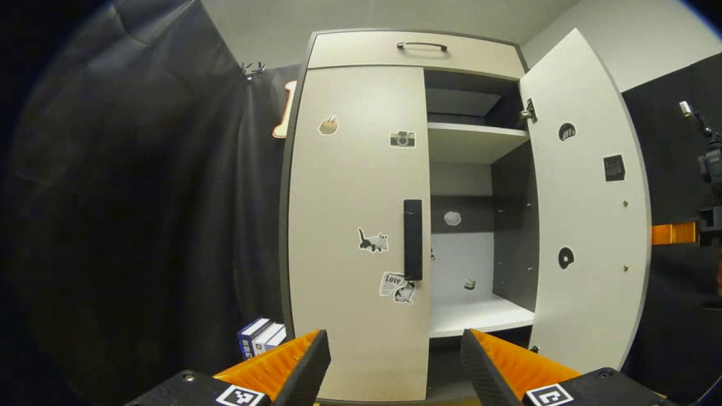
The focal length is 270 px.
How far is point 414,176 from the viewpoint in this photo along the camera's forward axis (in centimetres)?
44.8

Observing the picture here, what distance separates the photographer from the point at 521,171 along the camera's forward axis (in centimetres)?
52.2

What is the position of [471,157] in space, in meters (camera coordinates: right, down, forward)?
(0.301, -0.148, 0.672)

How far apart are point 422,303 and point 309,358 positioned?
1.138ft

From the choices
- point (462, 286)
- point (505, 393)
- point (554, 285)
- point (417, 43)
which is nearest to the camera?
point (505, 393)

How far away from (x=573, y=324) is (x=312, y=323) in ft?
1.506

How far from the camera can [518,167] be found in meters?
0.541

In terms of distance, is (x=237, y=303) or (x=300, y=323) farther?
(x=237, y=303)

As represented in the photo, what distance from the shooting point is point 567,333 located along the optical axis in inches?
11.40

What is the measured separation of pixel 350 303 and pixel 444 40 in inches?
27.13

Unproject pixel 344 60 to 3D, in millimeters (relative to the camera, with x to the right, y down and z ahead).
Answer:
(-47, -362, 513)

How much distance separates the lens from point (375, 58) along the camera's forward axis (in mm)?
508

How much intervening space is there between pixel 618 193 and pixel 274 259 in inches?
39.29

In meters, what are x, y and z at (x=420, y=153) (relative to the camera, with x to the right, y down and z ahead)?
(0.104, -0.102, 0.455)

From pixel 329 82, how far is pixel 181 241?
24.27 inches

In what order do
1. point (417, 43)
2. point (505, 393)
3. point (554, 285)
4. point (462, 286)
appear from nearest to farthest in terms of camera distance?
point (505, 393) < point (554, 285) < point (417, 43) < point (462, 286)

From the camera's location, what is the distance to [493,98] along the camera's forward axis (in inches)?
22.97

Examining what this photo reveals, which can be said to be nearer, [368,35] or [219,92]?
[368,35]

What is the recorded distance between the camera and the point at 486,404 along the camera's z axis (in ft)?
0.244

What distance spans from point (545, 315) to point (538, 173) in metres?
0.325

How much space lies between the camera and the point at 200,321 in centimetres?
62.5

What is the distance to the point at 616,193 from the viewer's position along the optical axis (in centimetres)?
22.6

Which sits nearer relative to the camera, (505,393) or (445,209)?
(505,393)
